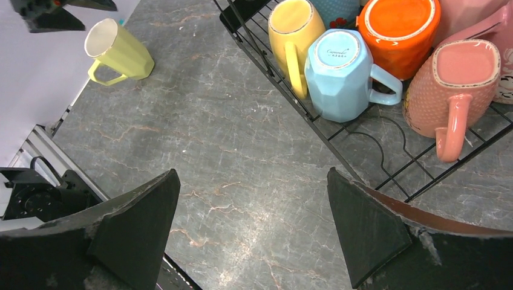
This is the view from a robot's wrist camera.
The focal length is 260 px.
Q1. After swapping the positions of the pale yellow cup at 118,51 and the light blue cup at 340,69 in an editor, which side of the light blue cup at 340,69 is the pale yellow cup at 118,51 on, left or right?
A1. right

Q2. Which sits closer to the frame's right border: the light blue cup at 340,69 or the pale yellow cup at 118,51?
A2. the light blue cup

Q3. Does the pink mug at 453,86 fail to be nearer the camera than the pale yellow cup at 118,51?
A3. no

Q4. For which would a laser rangefinder at the camera measure a shorter light flight time: the pink mug at 453,86 or the pale yellow cup at 118,51?
A4. the pink mug

